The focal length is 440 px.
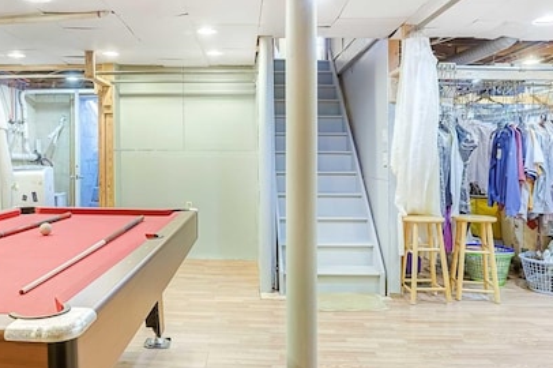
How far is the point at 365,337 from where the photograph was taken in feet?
10.5

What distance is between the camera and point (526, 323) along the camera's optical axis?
360 centimetres

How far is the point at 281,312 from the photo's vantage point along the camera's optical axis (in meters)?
3.65

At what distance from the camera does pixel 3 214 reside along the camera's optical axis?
8.90 ft

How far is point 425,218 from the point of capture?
3.84 meters

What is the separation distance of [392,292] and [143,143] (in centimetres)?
339

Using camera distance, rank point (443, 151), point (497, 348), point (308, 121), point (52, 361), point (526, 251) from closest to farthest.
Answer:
point (52, 361) → point (308, 121) → point (497, 348) → point (443, 151) → point (526, 251)

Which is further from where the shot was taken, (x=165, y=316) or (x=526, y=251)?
(x=526, y=251)

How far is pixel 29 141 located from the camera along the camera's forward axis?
6.39 metres

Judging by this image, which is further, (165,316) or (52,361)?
(165,316)

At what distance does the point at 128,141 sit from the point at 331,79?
278 centimetres

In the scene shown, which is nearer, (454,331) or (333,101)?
(454,331)

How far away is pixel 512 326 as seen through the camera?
352cm

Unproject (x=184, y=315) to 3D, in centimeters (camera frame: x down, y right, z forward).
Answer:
(105, -74, 349)

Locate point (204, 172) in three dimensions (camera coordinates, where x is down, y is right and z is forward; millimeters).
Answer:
(-151, -924, 5579)

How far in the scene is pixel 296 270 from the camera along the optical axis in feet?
5.58

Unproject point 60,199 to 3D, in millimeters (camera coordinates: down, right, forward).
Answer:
(236, -3270, 6361)

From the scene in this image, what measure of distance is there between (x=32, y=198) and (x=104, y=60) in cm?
203

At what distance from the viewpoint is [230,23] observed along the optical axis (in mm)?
3710

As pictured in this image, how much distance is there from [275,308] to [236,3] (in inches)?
95.9

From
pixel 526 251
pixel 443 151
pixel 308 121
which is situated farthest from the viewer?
pixel 526 251

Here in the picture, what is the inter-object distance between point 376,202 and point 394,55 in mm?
1396

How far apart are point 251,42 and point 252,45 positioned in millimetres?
108
